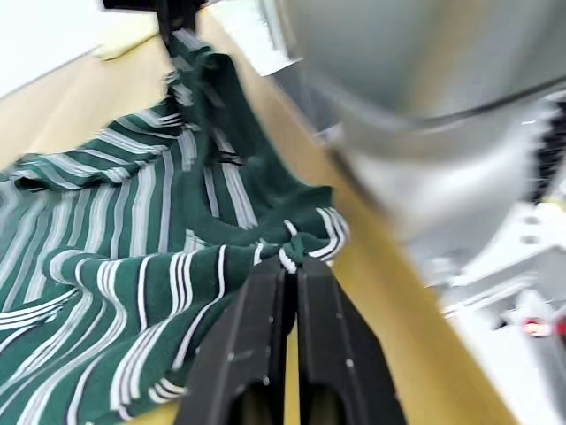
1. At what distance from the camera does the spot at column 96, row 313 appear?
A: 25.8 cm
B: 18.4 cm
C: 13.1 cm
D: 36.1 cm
C
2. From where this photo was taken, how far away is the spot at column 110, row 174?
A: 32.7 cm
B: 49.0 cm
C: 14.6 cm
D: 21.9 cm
D
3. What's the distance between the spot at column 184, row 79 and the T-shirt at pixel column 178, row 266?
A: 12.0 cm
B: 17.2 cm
B
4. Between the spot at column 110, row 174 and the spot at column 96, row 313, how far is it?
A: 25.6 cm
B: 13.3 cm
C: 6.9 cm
B
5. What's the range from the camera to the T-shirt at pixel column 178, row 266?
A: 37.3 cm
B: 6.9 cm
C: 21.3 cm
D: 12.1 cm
D
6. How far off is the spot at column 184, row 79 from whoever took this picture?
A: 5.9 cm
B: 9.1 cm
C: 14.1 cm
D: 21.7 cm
D
